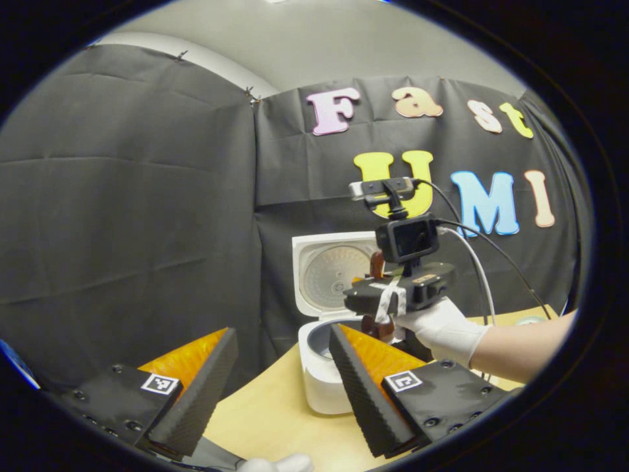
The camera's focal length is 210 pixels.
1. i need the depth for point (214, 211)
Report lengths in inches. Tell me briefly.
Roughly 31.5 inches from the viewpoint.
2. Point (287, 212) is less than 27 inches from camera, true? (Y/N)
N.
3. Which of point (114, 217) or point (258, 229) is the shorter distance from the camera? Tell me briefly.
Point (114, 217).
4. how far between point (179, 164) and point (128, 334)
Report lengths in inches. Tell me briefly.
About 29.3 inches apart.
